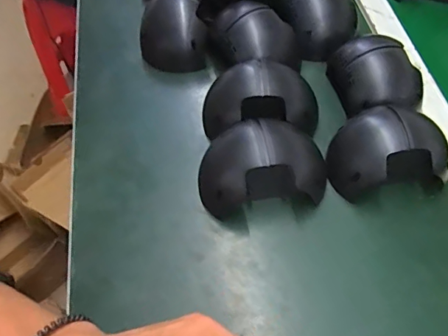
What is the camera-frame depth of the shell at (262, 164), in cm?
43.7
